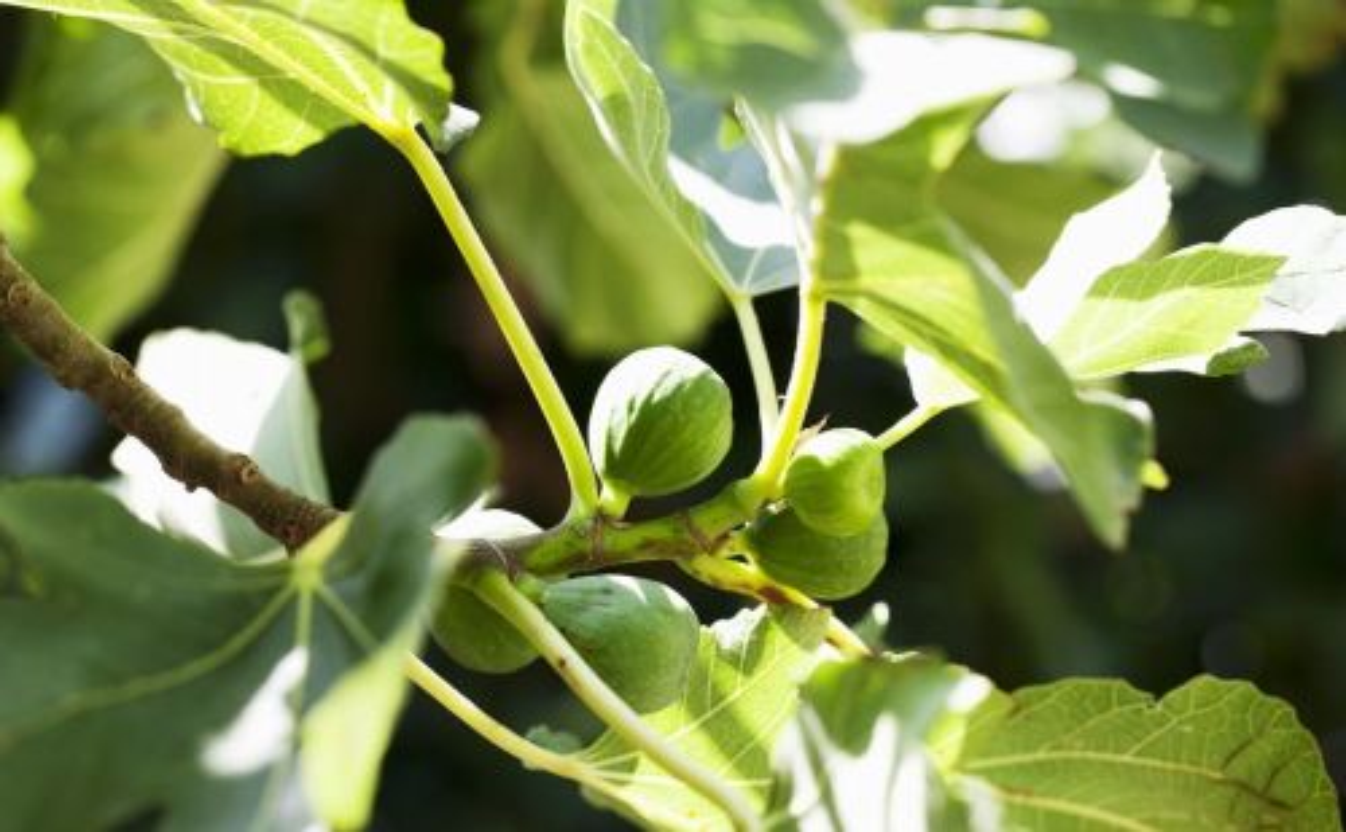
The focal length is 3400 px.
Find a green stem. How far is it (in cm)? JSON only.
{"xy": [507, 324], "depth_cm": 78.6}
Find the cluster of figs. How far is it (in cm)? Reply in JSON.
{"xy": [663, 461], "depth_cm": 77.4}
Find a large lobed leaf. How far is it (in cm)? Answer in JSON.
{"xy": [967, 308], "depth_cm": 70.0}
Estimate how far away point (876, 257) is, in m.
0.707
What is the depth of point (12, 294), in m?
0.773
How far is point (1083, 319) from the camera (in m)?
0.768
